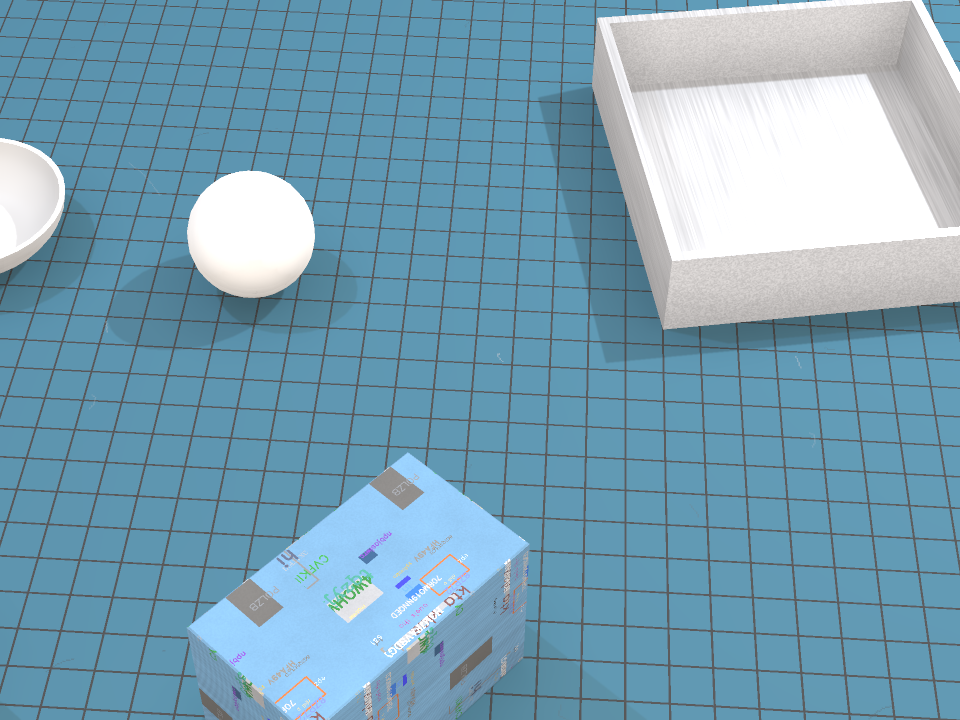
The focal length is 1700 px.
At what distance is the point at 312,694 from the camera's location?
0.65m

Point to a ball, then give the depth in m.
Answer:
[251, 234], 0.865 m

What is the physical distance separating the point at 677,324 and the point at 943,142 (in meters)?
0.22

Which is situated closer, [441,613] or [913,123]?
[441,613]

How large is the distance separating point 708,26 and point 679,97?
46 millimetres

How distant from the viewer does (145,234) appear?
946 millimetres

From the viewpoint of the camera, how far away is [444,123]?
1.01 metres

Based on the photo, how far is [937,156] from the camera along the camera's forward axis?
39.13 inches

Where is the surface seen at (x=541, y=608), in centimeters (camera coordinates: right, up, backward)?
(2.8, -11.4, -78.1)

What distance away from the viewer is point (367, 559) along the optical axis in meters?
0.69

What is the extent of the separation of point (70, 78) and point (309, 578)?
473mm

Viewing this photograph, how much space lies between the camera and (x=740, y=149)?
3.268ft

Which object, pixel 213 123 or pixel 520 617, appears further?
pixel 213 123

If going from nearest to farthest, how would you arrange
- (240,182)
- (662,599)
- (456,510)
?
(456,510), (662,599), (240,182)

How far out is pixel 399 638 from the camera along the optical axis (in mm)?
667

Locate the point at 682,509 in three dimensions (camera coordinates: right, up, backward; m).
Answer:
(0.098, -0.072, -0.821)

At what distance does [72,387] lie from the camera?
869mm

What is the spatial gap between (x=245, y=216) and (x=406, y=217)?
0.12m
